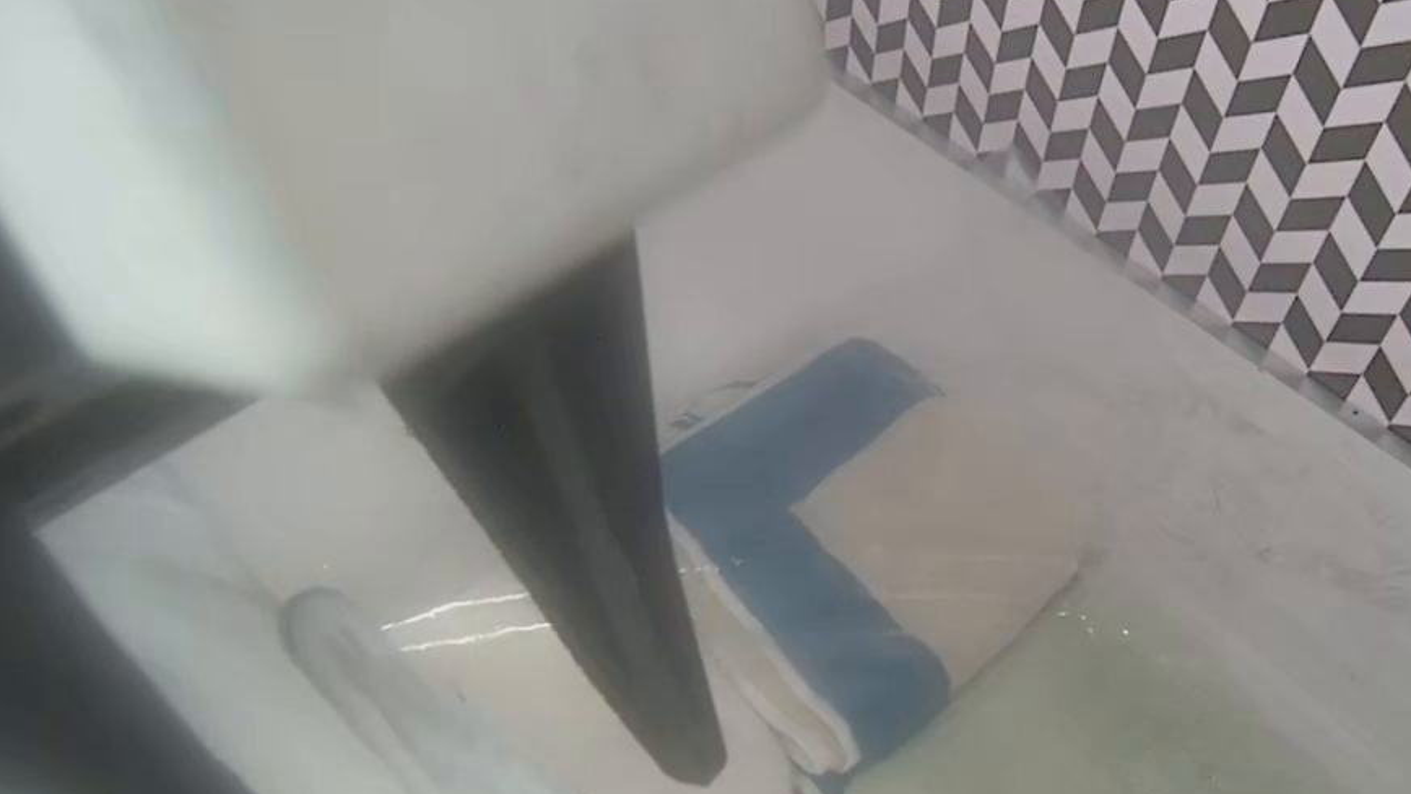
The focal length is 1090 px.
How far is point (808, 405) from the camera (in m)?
0.565
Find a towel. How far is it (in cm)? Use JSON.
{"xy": [881, 529], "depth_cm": 51.7}
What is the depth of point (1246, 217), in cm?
56.6
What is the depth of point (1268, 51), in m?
0.518
